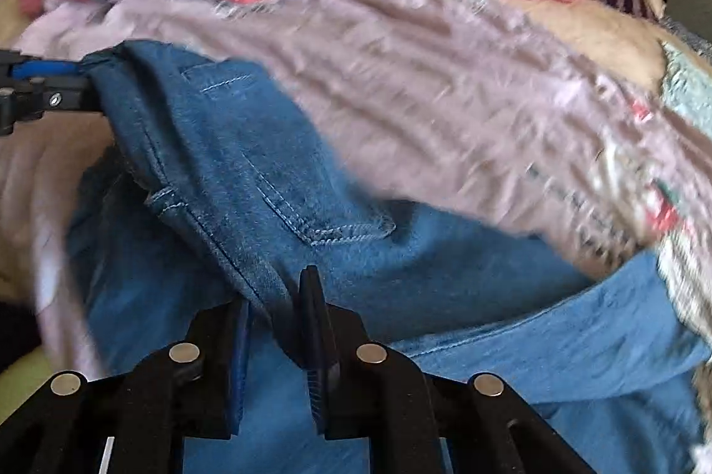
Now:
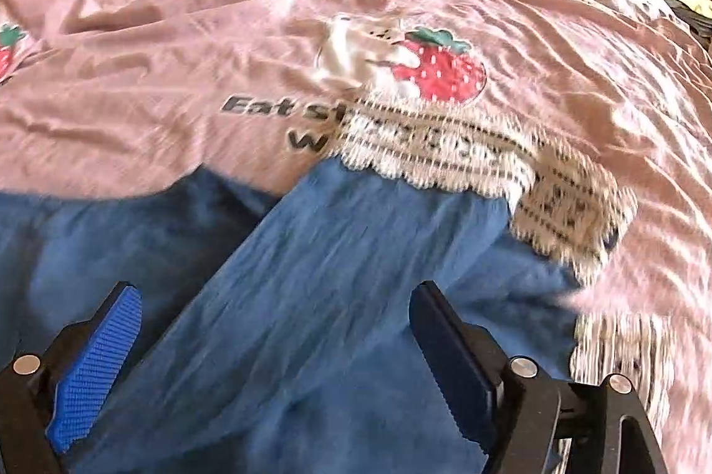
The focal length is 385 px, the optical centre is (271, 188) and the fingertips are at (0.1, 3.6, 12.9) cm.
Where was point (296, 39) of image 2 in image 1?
[578, 136]
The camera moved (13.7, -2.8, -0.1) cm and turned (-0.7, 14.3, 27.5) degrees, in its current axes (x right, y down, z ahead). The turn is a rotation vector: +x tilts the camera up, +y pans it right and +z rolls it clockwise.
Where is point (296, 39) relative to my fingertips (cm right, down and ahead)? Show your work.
Match in image 1: (578, 136)
Lens distortion: too large to triangulate
Depth ≈ 33.4 cm
Right of the camera ≈ 2.3 cm
Down from the camera ≈ -13.7 cm
Offset = (right, down, depth) − fingertips = (2.3, -13.7, 33.4) − (0.1, 3.6, 12.9) = (2.2, -17.3, 20.5) cm
Between the fingers? no
